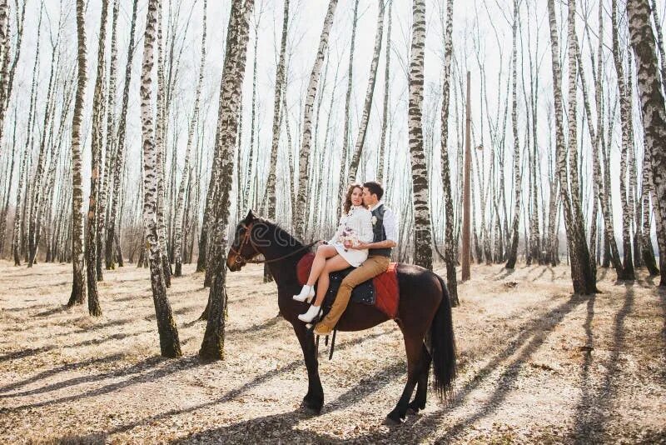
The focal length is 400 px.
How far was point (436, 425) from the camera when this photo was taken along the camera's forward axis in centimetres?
458

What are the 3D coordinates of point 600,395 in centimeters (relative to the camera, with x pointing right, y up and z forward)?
(358, -231, 535)

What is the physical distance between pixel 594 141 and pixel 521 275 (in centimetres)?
621

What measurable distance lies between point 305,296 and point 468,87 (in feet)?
48.6

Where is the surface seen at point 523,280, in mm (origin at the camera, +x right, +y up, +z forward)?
(7609, -2314, 15984)

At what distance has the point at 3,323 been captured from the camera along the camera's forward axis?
8445mm

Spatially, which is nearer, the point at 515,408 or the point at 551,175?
the point at 515,408

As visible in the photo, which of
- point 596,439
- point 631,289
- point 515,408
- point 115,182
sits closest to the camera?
point 596,439

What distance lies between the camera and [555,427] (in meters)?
4.42

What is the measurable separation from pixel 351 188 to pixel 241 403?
3083mm

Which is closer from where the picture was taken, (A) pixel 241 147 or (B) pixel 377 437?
(B) pixel 377 437

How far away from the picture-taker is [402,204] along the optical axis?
37438 millimetres

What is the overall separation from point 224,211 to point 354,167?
7.54 metres

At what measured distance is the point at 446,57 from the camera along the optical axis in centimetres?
1255

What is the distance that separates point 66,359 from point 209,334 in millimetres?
2276

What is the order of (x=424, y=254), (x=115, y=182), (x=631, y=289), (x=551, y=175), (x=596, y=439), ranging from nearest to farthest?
(x=596, y=439), (x=424, y=254), (x=631, y=289), (x=115, y=182), (x=551, y=175)

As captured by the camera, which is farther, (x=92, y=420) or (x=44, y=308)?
(x=44, y=308)

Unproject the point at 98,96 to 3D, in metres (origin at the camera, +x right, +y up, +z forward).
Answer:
(-6.60, 3.55, 11.25)

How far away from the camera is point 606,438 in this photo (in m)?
4.09

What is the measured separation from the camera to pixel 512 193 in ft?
102

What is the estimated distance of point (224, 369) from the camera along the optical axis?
638 cm

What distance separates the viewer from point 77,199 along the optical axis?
993 centimetres

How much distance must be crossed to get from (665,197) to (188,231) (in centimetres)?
3014
